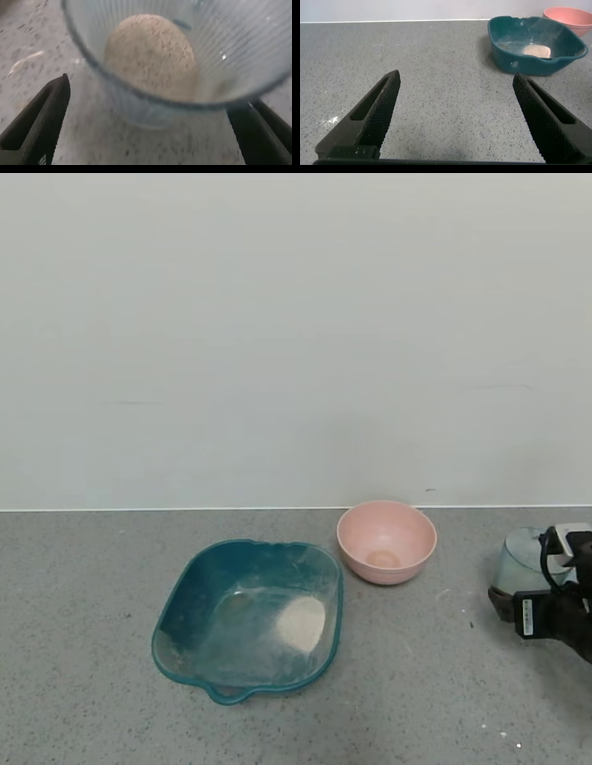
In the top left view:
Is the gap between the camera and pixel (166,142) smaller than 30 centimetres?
yes
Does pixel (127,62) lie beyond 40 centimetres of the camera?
no
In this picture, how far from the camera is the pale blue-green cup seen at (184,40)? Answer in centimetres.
The pale blue-green cup seen at (184,40) sits about 18.3 centimetres away.
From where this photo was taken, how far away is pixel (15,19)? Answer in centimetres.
I'd say 18.4 centimetres.
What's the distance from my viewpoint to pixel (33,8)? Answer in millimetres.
Estimated at 189 millimetres.
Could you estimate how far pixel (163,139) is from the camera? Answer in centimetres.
Looks like 16.3 centimetres.
